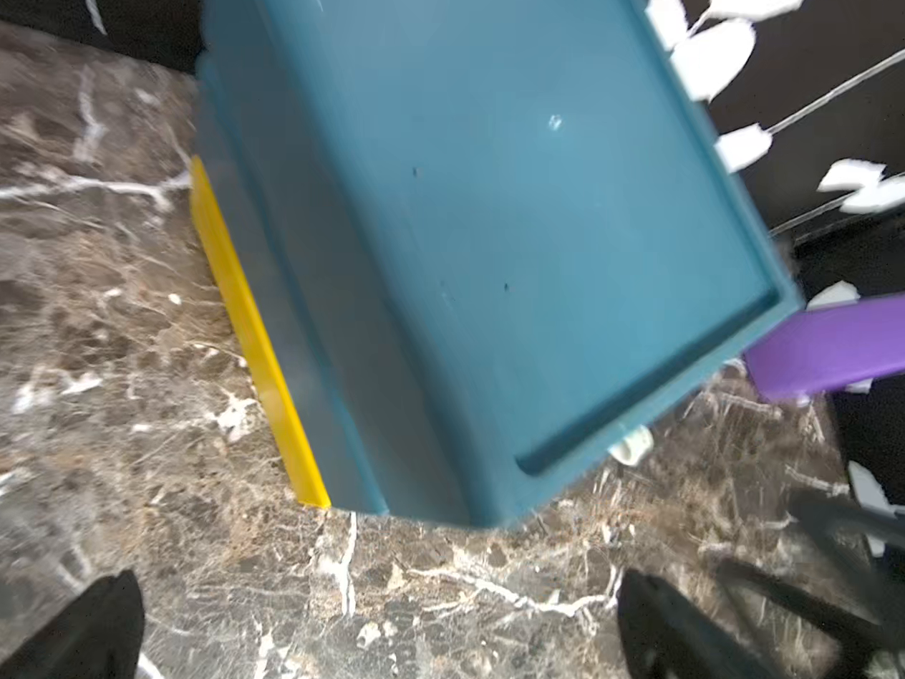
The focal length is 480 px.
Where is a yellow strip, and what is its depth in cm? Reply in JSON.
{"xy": [207, 232], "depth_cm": 29.9}
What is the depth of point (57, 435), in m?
0.279
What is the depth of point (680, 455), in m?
0.474
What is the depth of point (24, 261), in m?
0.296
